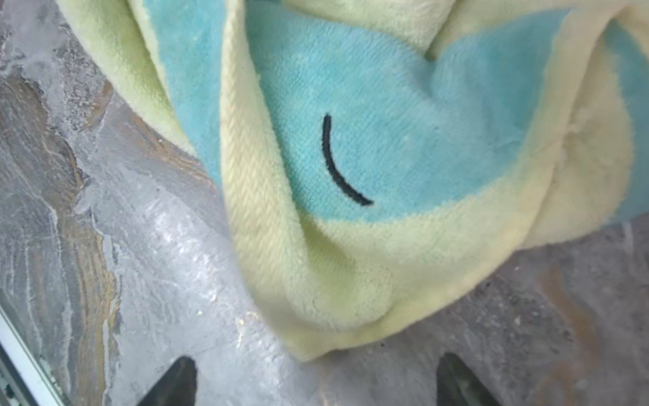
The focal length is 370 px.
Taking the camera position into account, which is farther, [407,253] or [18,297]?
[18,297]

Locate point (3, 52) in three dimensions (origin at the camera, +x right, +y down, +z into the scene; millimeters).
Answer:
(-161, -71, 174)

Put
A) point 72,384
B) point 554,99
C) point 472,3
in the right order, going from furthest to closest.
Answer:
1. point 72,384
2. point 472,3
3. point 554,99

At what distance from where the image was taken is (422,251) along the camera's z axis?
4.50 inches

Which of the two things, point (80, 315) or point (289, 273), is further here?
point (80, 315)

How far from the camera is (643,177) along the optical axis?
10.9 cm

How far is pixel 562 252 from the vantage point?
0.446 ft

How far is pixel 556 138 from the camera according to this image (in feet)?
0.34

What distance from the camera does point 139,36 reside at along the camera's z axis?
12.3cm

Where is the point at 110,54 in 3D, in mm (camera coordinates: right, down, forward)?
(-73, -48, 120)

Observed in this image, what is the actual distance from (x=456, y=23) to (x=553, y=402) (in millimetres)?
127

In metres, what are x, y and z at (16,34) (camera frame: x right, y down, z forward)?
(-0.155, -0.080, 0.174)

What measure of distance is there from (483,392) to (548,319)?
0.07m

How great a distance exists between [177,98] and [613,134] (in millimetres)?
136

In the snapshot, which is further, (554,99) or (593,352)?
(593,352)

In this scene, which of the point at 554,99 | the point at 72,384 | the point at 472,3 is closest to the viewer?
the point at 554,99

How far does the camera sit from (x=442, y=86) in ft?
0.37

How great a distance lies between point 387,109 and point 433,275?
51mm

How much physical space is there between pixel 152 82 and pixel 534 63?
0.12 metres

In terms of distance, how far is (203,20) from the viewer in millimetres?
111

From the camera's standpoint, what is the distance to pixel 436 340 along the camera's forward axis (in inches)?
5.53

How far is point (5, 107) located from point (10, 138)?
0.02 m

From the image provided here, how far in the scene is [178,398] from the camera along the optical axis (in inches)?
3.08
